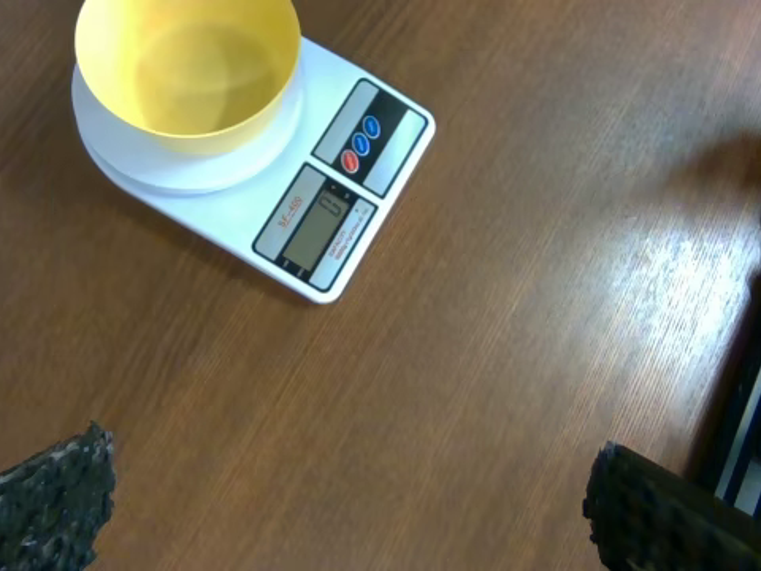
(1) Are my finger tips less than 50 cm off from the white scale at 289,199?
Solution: Yep
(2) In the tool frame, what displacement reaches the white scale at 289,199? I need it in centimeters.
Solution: left by 4.4, down by 2.2 and forward by 24.6
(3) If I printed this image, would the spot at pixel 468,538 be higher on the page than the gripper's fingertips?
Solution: Nope
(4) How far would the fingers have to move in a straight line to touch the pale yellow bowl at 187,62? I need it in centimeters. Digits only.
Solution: 30.2
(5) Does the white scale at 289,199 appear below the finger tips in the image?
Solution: Nope
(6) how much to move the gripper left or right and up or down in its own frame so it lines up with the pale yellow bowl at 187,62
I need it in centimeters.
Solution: left by 10.6 and up by 5.7
